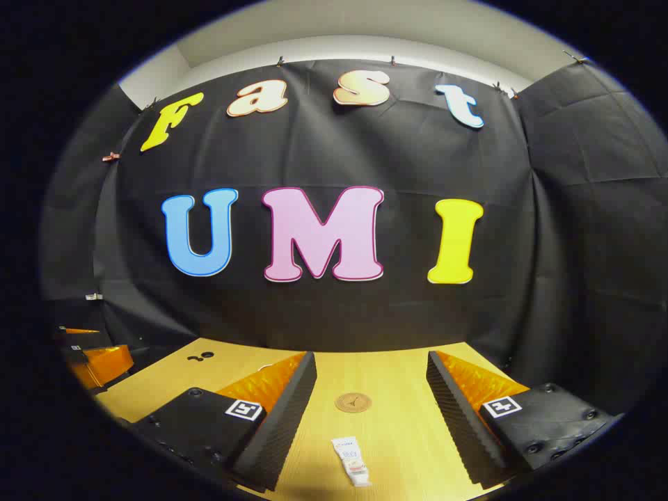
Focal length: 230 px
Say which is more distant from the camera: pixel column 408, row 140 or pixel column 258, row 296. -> pixel column 258, row 296
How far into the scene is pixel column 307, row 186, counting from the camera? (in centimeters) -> 62.4 cm
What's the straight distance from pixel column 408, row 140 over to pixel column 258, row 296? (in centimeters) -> 74.2 cm
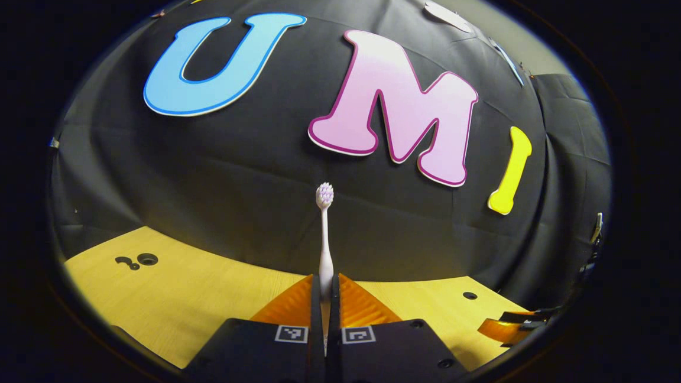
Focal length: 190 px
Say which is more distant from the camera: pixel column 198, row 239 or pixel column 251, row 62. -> pixel column 198, row 239
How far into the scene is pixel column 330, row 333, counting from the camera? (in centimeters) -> 6.1 cm
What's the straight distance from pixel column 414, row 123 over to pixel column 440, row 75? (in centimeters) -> 16.9 cm
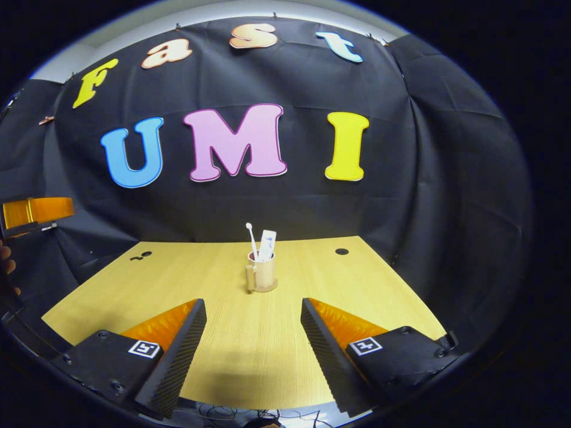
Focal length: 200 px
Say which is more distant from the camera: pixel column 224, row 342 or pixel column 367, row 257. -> pixel column 367, row 257
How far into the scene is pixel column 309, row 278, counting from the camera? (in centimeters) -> 57.4 cm
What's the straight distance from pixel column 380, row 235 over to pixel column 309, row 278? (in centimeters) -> 48.4 cm
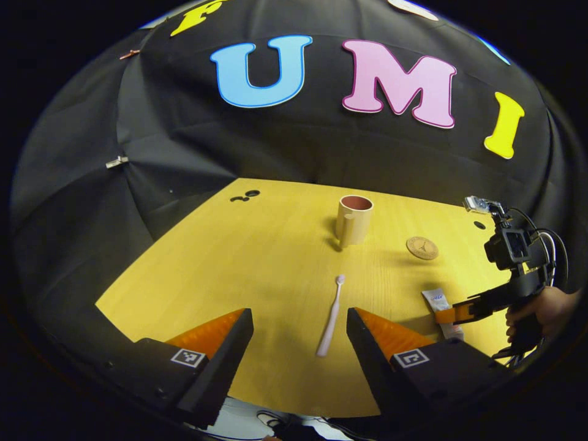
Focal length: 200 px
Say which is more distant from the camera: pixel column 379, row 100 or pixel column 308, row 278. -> pixel column 379, row 100
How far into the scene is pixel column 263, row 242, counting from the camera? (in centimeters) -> 45.3 cm
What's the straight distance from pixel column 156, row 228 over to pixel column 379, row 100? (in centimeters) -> 95.3 cm
